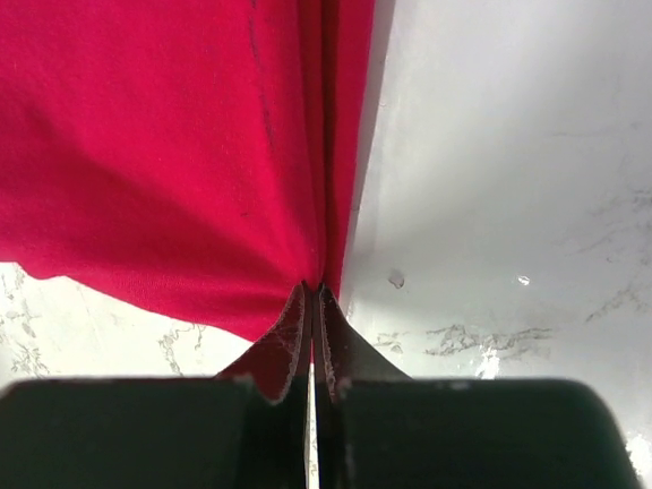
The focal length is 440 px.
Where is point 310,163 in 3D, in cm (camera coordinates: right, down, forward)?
(-0.4, -2.3, 12.3)

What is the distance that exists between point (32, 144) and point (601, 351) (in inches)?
8.40

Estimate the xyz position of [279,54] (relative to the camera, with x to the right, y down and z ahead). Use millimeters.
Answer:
(-12, -48, 111)

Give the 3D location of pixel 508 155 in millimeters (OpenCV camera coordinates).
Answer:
(45, -22, 109)

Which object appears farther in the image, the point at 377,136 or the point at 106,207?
the point at 106,207

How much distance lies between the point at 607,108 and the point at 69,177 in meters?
0.183

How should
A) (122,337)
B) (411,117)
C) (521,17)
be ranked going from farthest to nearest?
(122,337), (411,117), (521,17)

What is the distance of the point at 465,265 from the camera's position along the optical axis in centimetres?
12.9

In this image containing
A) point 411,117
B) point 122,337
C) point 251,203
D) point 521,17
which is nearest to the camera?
point 521,17

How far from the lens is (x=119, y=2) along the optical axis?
127 millimetres

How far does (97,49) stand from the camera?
0.139 metres

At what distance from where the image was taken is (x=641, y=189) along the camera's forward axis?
0.327 feet

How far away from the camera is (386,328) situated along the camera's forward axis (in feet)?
0.510

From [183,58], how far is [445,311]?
11.1 cm

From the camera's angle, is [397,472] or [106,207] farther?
[106,207]

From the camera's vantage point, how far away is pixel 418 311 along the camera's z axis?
0.146 metres

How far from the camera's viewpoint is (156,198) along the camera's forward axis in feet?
0.531

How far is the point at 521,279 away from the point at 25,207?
0.198m

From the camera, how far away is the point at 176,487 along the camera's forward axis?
29mm

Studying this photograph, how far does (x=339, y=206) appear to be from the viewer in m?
0.131

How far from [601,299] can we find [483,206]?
39 mm

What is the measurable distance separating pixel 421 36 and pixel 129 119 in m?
0.101

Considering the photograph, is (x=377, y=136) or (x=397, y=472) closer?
(x=397, y=472)
